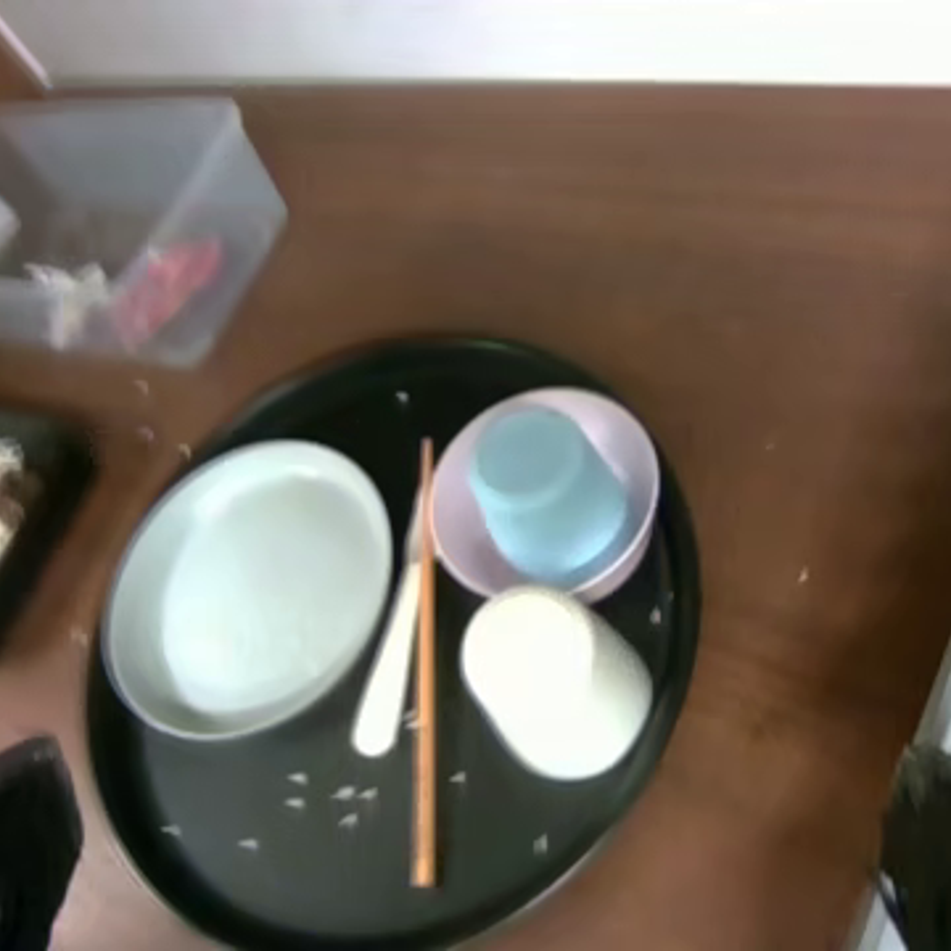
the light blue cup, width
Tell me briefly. About 8.6 centimeters, judging by the image.
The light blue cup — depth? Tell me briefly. 38.8 centimeters from the camera.
